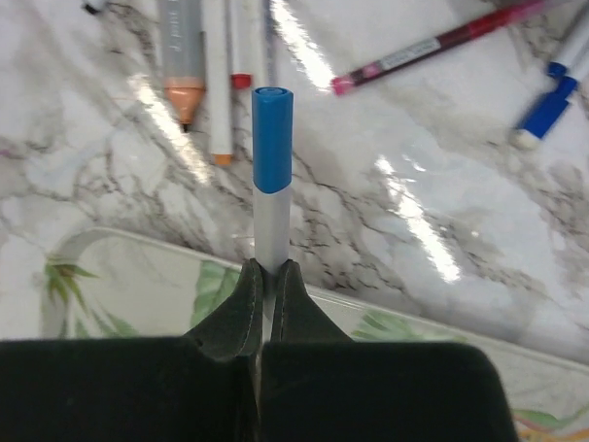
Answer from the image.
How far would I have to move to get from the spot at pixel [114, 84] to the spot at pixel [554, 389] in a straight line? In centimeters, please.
33.5 centimeters
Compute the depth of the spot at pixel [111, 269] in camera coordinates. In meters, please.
0.257 meters
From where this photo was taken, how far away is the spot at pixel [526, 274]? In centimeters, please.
23.1 centimeters
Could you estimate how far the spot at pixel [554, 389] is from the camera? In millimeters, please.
239 millimeters
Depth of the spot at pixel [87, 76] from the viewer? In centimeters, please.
23.3 centimeters
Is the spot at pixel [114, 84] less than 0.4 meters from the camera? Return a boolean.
true
